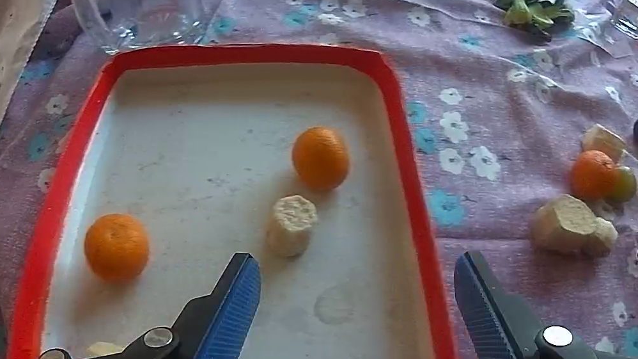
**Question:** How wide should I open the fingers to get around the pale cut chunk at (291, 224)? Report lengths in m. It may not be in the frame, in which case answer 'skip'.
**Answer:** 0.022

